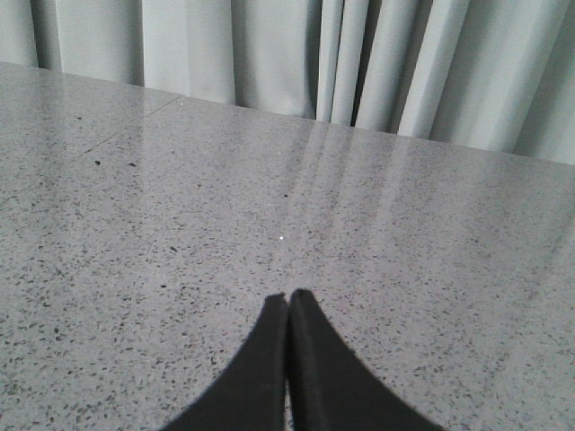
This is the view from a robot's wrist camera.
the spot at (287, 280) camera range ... 0.27 m
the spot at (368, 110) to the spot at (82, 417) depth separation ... 0.46 m
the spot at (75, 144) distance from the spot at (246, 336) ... 0.28 m
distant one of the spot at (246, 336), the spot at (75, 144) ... the spot at (75, 144)
